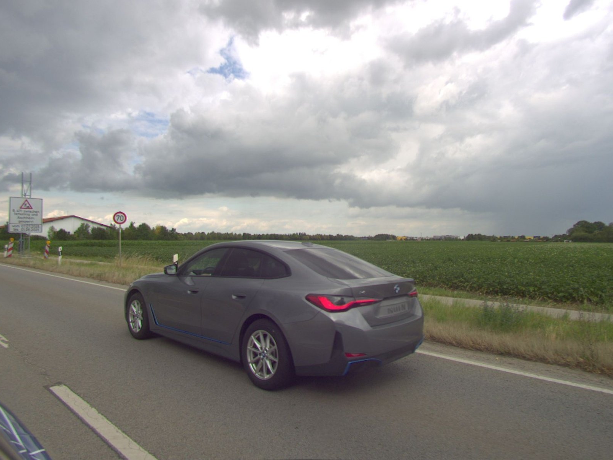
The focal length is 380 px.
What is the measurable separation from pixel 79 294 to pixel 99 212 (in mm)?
7837

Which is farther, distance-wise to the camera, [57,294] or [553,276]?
[553,276]

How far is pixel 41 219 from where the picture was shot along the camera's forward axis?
2866cm

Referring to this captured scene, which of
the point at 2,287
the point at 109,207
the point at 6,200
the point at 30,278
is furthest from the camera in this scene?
the point at 6,200

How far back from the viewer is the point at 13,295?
10.4 metres

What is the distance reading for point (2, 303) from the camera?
357 inches

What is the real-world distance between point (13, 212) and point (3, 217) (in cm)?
70

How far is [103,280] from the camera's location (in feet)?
46.5

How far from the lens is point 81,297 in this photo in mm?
10164

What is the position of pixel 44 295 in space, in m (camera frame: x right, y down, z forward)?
(-7.22, 1.75, 10.60)

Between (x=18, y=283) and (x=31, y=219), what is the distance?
17935 mm

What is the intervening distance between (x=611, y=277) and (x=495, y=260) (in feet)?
35.7

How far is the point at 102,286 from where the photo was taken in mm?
12831

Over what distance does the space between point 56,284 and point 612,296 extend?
17.5 m

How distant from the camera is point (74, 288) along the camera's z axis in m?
12.4

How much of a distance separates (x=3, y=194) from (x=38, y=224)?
9.51 ft

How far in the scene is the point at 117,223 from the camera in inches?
705

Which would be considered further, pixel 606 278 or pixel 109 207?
pixel 109 207

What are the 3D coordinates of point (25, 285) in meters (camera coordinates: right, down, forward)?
(-9.54, 1.82, 13.08)

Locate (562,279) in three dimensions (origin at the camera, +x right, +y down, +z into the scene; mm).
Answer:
(8253, 1547, 12260)

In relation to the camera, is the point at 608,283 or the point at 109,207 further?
the point at 109,207

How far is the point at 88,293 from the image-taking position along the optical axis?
11.0m

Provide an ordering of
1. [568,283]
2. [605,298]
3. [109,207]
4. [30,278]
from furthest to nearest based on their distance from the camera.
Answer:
[109,207] → [30,278] → [568,283] → [605,298]
